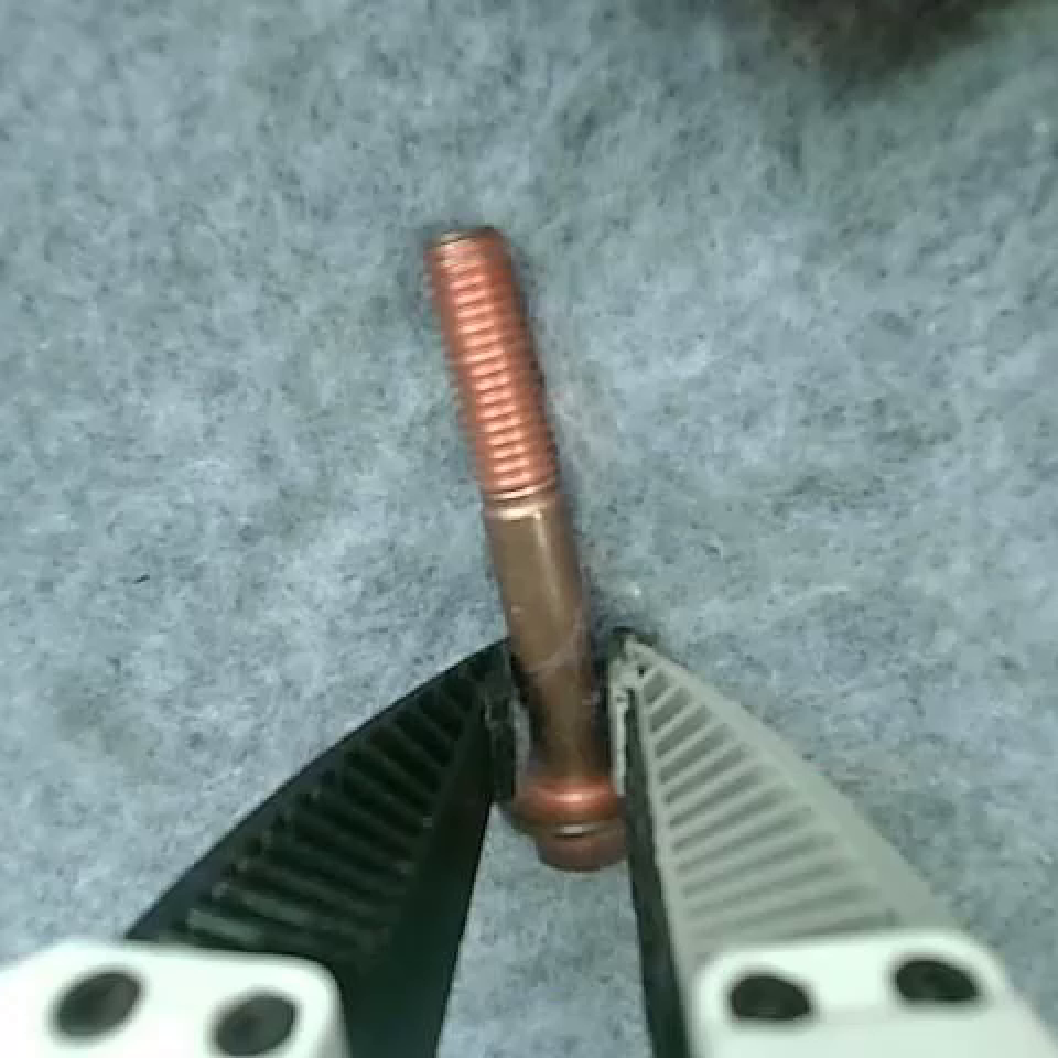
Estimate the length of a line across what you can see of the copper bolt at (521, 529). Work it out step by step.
Real size ~ 7.6 cm
Endpoints: (474, 229), (576, 869)
Size in pixels = sqrt((576 - 474)**2 + (869 - 229)**2) = 648 px
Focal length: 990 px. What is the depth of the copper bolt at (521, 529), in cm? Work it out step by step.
Distance = focal length * real size / size in pixels = 990 * 7.6 / 648 = 11.6 cm
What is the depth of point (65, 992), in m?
0.073
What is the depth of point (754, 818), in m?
0.093
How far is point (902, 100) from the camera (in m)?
0.098
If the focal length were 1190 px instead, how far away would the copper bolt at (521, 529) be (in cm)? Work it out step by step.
Distance = focal length * real size / size in pixels = 1190 * 7.6 / 648 = 14.0 cm
